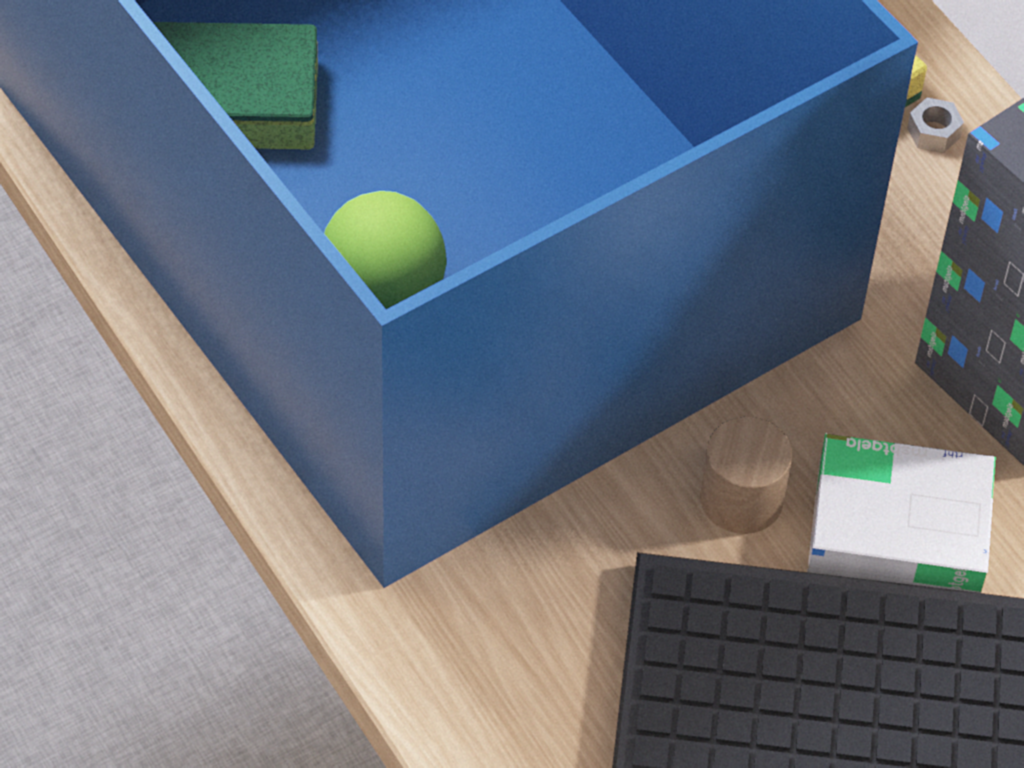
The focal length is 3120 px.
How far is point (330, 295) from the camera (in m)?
1.40
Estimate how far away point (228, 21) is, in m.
1.75
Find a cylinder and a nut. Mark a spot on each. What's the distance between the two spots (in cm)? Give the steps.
Cylinder: at (745, 475), depth ≈ 153.2 cm
Nut: at (938, 115), depth ≈ 171.7 cm
Gap across the image ≈ 22.7 cm
Depth gap = 171.7 - 153.2 = 18.5 cm
Distance = √(gap across the image² + depth gap²) = √(22.7² + 18.5²) = 29.3 cm
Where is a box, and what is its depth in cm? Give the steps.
Location: (902, 514)
Edges: (815, 502), (990, 523)
Span in the image = √((990 - 815)² + (523 - 502)²) = 176 px
True span ≈ 8.7 cm
Depth = focal length × true span / span in the image = 3120 × 8.7 / 176 = 154.2 cm
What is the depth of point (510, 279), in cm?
139.6
